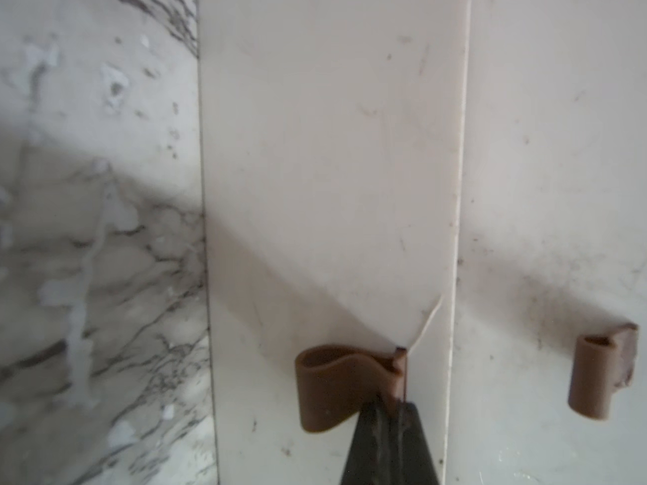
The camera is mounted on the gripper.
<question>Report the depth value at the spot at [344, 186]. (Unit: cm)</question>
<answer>~9.3 centimeters</answer>
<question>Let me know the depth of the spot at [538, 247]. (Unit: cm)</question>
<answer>~9.4 centimeters</answer>
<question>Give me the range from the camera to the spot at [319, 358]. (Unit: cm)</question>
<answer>~10.1 centimeters</answer>
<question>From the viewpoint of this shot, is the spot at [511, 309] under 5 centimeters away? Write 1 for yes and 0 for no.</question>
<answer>0</answer>
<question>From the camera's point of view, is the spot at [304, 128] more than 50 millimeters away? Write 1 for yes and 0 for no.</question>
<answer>1</answer>
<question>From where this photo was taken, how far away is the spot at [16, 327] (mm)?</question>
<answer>~69 millimeters</answer>
